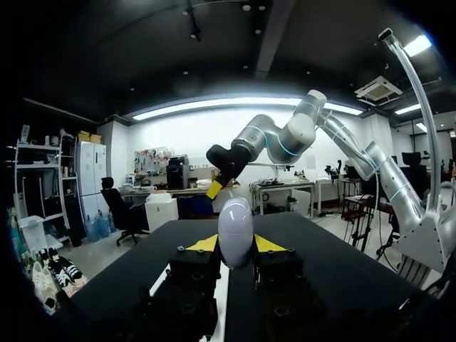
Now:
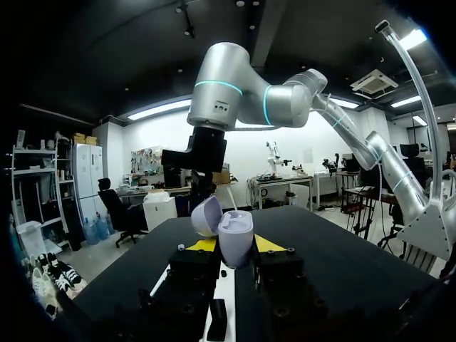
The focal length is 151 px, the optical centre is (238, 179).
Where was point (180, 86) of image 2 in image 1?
[185, 89]
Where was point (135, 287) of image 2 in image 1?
[136, 284]
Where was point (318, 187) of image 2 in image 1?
[319, 193]
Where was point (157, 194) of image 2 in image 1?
[160, 195]
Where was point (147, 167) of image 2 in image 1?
[150, 168]
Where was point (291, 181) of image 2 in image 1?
[292, 186]
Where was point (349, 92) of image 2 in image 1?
[353, 98]
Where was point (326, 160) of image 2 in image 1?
[329, 166]
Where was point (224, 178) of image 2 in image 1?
hidden
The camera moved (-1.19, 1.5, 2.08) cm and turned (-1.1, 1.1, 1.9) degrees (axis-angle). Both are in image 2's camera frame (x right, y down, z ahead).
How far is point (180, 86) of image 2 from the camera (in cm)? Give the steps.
Match in image 1: (185, 89)
Lens distortion: too large to triangulate
Estimated depth: about 265.5 cm
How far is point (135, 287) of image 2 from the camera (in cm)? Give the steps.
Match in image 1: (136, 284)
Lens distortion: too large to triangulate
Estimated depth: about 19.7 cm
